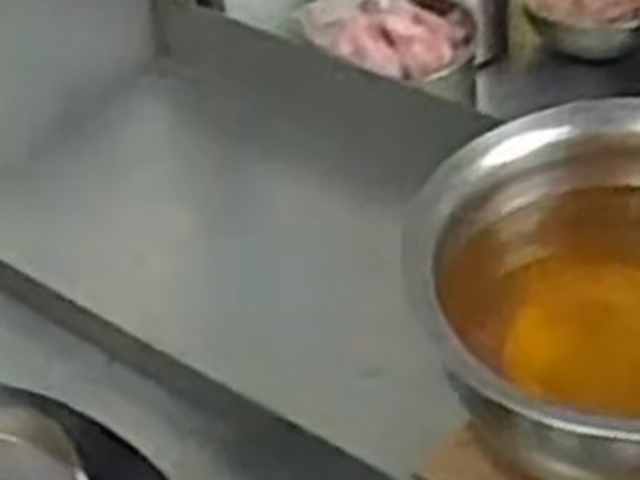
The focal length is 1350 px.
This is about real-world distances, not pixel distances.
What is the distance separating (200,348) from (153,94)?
1.141 ft

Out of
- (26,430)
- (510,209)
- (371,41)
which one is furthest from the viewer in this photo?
(371,41)

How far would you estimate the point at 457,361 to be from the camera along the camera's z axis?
79.3cm

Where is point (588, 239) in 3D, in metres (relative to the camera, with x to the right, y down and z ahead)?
(0.193, -0.001, 0.967)

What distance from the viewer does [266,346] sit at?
3.310ft

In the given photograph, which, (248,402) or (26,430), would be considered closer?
(26,430)

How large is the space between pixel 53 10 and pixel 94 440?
0.552 m

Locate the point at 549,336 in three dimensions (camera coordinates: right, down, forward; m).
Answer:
(0.160, 0.067, 0.938)

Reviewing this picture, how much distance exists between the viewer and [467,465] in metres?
0.894

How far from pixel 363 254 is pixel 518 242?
232 millimetres

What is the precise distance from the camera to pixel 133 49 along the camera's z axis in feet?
4.113

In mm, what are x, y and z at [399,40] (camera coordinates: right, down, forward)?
(68, -173, 1170)

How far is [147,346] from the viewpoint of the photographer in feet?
3.351

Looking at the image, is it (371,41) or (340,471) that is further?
(371,41)

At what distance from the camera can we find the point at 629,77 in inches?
50.70

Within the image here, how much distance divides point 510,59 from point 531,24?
38 millimetres

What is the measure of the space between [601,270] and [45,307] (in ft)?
1.480

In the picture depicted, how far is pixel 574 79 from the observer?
1274 mm

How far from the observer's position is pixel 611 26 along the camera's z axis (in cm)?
127.2

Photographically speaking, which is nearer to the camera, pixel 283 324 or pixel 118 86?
pixel 283 324

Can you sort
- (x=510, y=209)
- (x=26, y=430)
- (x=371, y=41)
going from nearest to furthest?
(x=26, y=430)
(x=510, y=209)
(x=371, y=41)

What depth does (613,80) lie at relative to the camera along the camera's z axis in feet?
4.195

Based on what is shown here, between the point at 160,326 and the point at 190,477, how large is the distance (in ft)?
0.387
